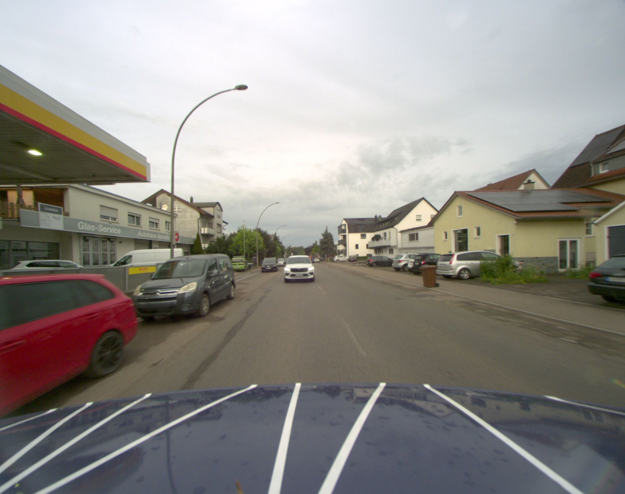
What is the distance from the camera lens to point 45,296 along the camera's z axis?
8.86ft

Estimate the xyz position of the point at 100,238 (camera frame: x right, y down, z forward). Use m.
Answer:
(-17.39, -0.64, 19.48)

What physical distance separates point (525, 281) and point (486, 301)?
4736mm

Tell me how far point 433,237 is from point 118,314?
32.0 metres

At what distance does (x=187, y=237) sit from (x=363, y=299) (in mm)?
31355

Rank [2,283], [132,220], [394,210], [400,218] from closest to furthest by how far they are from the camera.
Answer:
1. [2,283]
2. [132,220]
3. [400,218]
4. [394,210]

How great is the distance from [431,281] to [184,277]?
36.0 feet

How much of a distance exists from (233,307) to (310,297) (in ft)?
9.71

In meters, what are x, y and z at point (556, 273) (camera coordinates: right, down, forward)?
(13.97, 1.60, 15.15)

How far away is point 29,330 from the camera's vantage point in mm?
2494

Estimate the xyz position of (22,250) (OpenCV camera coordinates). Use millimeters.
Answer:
(-18115, 187, 14595)

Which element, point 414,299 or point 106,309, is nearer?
point 106,309

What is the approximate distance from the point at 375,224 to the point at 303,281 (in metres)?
58.2

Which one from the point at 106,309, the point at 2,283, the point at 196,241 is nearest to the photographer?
the point at 106,309

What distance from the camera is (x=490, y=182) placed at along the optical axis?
41.2 meters

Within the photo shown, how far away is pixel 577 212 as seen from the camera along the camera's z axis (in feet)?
53.1

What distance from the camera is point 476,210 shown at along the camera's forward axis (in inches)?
775

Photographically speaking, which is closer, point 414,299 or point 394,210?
point 414,299

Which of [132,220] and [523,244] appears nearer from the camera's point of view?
[523,244]

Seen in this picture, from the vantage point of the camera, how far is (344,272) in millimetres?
22469

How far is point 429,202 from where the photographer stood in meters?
50.3

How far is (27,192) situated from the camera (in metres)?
15.0

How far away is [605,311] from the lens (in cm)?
679
